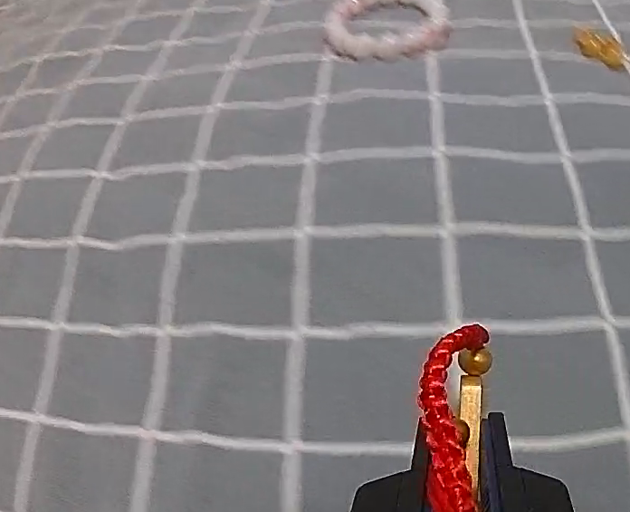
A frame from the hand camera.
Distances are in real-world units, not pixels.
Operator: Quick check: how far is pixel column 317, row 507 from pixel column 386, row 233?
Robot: about 94 mm
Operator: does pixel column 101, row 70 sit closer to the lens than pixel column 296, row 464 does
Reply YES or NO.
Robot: NO
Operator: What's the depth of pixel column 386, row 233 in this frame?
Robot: about 191 mm
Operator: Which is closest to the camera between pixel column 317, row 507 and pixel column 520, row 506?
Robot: pixel column 520, row 506
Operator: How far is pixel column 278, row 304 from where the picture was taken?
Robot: about 184 mm
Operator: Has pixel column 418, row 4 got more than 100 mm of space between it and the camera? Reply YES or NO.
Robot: YES
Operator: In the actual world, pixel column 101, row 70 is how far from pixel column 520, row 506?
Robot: about 311 mm
